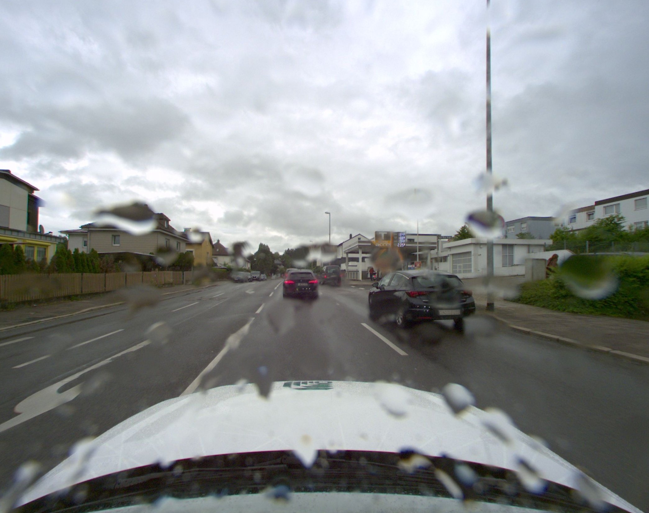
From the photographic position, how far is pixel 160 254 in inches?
1152

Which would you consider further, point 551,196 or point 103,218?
point 103,218

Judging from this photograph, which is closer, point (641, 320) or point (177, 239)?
point (641, 320)

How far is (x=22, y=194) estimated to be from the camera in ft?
67.3

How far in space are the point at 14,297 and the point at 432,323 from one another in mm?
13972

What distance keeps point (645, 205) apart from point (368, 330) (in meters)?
48.6

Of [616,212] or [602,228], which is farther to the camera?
[616,212]

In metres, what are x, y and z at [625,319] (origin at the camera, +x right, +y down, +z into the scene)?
(7.41, 1.56, 7.99)

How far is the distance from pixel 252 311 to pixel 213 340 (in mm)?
4528

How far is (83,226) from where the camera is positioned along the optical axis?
33.3m

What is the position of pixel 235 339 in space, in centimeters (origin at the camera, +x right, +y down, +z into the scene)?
(-199, 181, 645)

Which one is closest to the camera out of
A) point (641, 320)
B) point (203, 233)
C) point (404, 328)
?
point (404, 328)

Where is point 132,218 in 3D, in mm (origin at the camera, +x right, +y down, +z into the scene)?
(-23659, -4592, 35333)

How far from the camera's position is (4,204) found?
1914cm

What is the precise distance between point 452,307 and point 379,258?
52.8m

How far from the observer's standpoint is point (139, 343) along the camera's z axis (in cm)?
603

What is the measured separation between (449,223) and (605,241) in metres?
35.0

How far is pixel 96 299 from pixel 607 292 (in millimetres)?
20041

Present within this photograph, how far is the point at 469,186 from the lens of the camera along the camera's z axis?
9.64 metres

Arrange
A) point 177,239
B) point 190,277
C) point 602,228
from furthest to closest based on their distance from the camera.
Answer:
1. point 177,239
2. point 602,228
3. point 190,277

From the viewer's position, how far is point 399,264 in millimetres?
56461

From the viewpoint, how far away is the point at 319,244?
4566 cm

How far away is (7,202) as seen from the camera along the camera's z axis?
63.6 feet
